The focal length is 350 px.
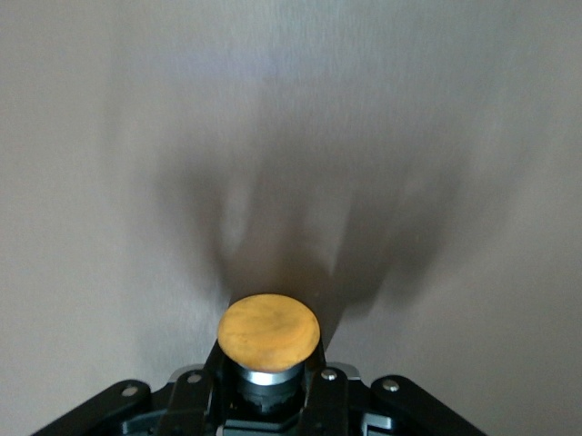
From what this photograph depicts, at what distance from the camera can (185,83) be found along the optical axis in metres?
0.128

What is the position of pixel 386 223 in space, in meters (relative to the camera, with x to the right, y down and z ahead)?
(0.037, 0.002, 0.141)

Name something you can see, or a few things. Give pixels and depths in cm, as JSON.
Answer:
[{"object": "yellow-capped button", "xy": [267, 331], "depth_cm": 13.4}]

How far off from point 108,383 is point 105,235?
8.0cm

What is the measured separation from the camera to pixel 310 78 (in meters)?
0.125

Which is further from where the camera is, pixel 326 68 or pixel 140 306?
pixel 140 306

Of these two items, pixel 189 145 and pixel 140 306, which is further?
pixel 140 306

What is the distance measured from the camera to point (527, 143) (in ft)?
0.422

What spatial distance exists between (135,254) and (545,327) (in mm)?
181

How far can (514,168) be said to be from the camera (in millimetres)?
132

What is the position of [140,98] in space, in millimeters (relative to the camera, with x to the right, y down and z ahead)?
(-57, -45, 130)

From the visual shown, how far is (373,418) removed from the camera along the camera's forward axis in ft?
0.341

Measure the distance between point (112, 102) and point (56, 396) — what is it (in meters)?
0.151

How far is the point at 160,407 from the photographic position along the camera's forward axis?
10.8cm

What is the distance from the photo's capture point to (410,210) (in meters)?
0.139

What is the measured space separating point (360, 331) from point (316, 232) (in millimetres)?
51

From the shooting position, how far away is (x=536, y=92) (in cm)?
12.3
